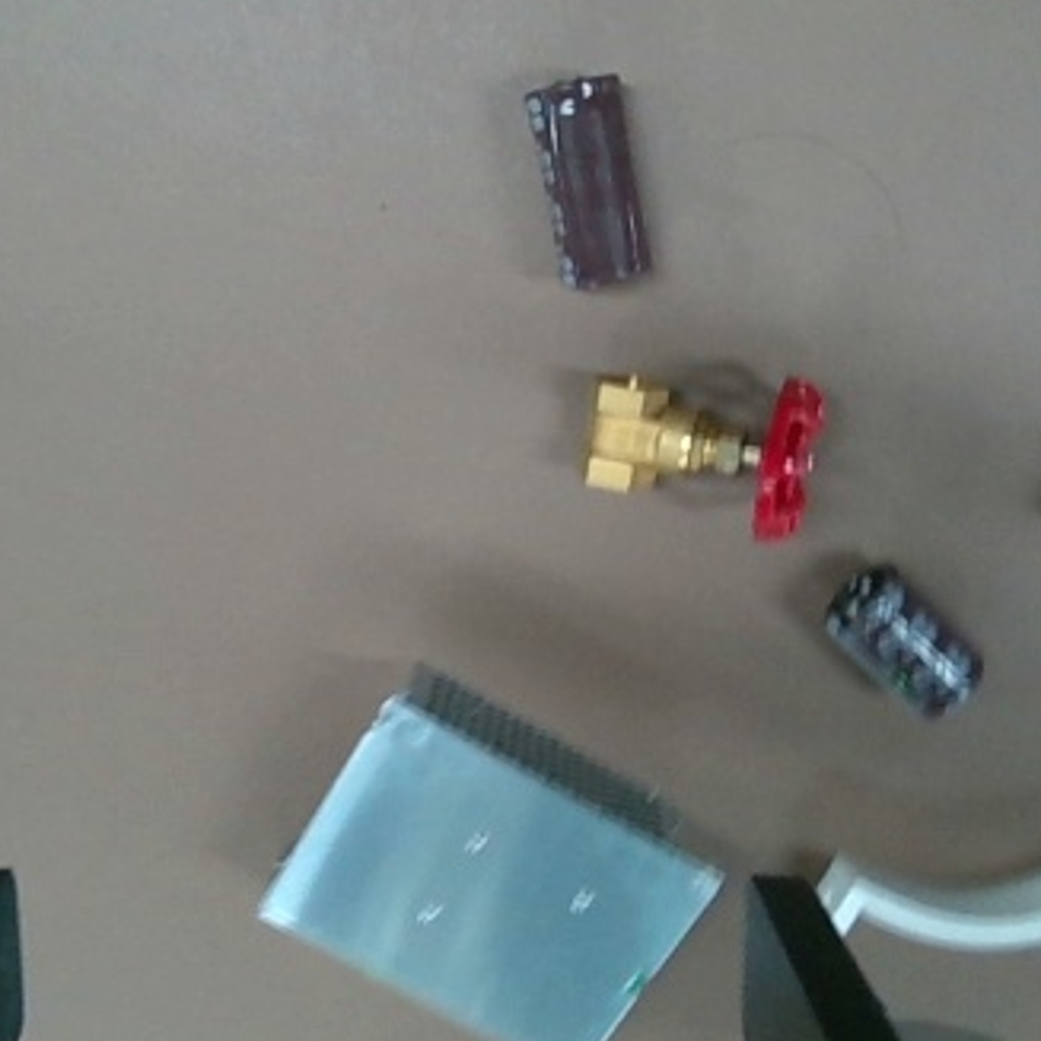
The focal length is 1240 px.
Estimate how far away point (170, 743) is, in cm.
45.8
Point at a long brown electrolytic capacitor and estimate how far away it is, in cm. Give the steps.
Position in the image: (590, 183)
Edges: (571, 81), (608, 288)
Span in the image = sqrt((608 - 571)^2 + (288 - 81)^2) = 210 px
Physical span: about 6.3 cm
Depth = focal length * physical span / span in the image = 1240 * 6.3 / 210 = 37.2 cm
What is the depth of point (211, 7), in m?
0.392
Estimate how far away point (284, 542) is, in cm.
43.6
